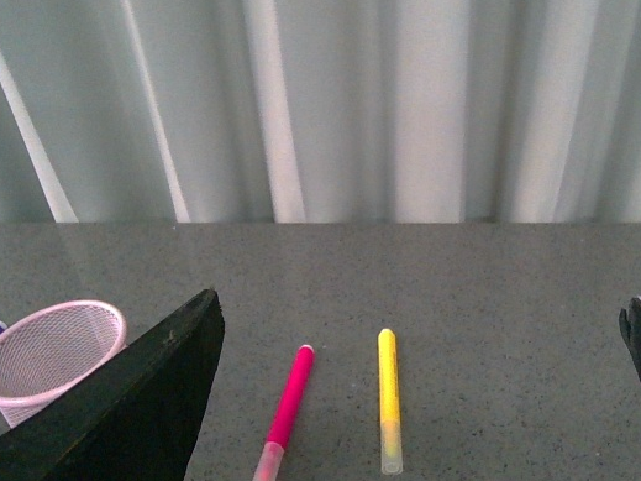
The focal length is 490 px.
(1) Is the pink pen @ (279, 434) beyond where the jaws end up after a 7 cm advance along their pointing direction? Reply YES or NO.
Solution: YES
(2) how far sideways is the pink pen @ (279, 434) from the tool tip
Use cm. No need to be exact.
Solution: left 8
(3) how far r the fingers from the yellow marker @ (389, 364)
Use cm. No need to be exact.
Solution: 35
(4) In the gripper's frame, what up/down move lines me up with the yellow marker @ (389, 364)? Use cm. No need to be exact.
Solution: down 27
